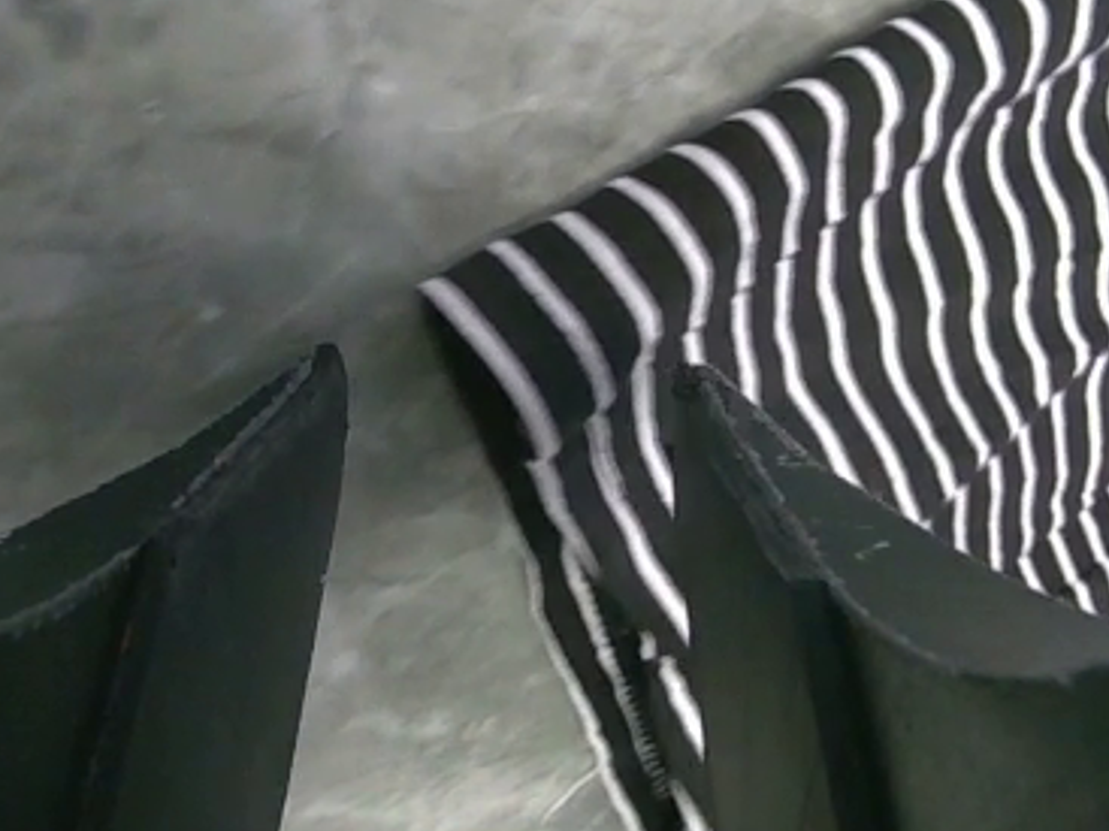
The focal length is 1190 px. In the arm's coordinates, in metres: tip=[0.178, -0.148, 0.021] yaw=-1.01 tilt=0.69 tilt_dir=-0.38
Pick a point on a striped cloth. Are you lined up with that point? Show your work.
Striped cloth: at (1071, 252)
Going straight down, the gripper lands at: (498, 378)
Offset right in the image ≈ 0.120 m
Offset up in the image ≈ -0.016 m (measured in the arm's xy plane; from this camera angle, the point appears above the landing spot)
Image right, in the arm's axes = (cos(yaw), sin(yaw)) = (cos(-1.01), sin(-1.01)) = (0.532, -0.847)
Image up, in the arm's axes = (-sin(yaw), cos(yaw)) = (0.847, 0.532)
Move = offset right × image right + offset up × image up = 0.120 × (0.532, -0.847) + (-0.016) × (0.847, 0.532) = (0.050, -0.110) m
Target = tip + move = (0.178, -0.148) + (0.050, -0.110) = (0.228, -0.258) m
Distance to move = √(0.050² + (-0.110)²) = 0.121 m
Lined up (within 0.02 m)? 0.121 ≥ 0.02, so no
